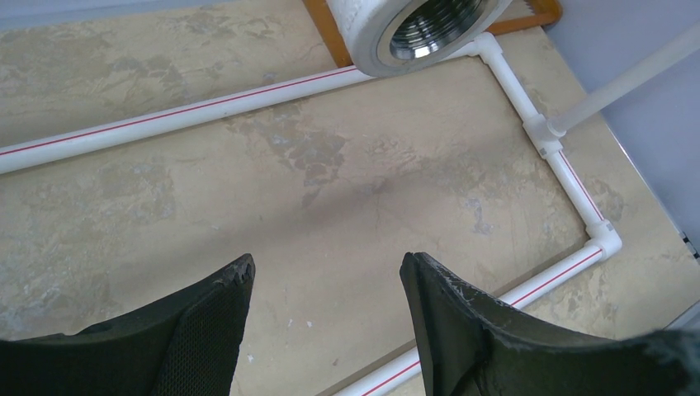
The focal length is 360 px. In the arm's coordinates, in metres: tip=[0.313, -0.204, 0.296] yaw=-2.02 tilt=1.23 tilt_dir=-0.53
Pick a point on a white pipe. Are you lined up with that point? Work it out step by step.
White pipe: at (683, 44)
Where the gripper would land if it went straight down: (287, 314)
Error right in the picture ≈ 0.365 m
Error up in the picture ≈ 0.256 m
Picture right, in the arm's axes = (cos(yaw), sin(yaw)) = (cos(-2.02), sin(-2.02)) = (-0.434, -0.901)
Picture up, in the arm's axes = (-sin(yaw), cos(yaw)) = (0.901, -0.434)
Move = error right * picture right + error up * picture up = 0.365 * (-0.434, -0.901) + 0.256 * (0.901, -0.434) = (0.072, -0.440) m
Goal = tip + move = (0.313, -0.204) + (0.072, -0.440) = (0.385, -0.644) m
Length of the move = sqrt(0.072^2 + (-0.440)^2) = 0.446 m
Lined up (within 0.02 m)? 0.446 >= 0.02, so no
